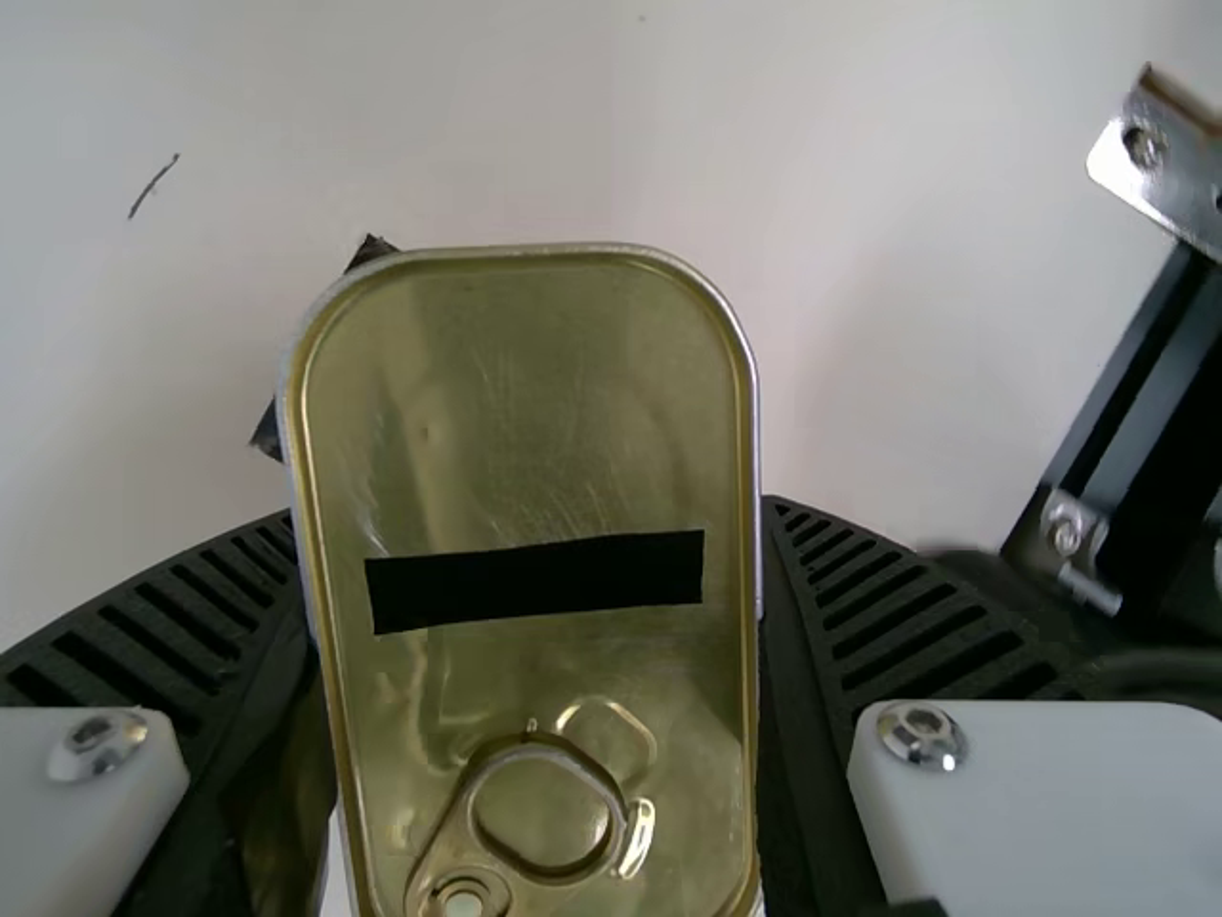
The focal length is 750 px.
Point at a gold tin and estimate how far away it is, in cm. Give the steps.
Position in the image: (516, 421)
Edges: (304, 585), (757, 579)
Size in the image = √((757 − 304)² + (585 − 579)²) = 453 px
Physical size ≈ 5.8 cm
Depth = focal length × physical size ÷ size in the image = 750 × 5.8 ÷ 453 = 9.6 cm
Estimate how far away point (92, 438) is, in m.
0.208
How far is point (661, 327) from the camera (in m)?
0.094
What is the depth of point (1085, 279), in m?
0.236
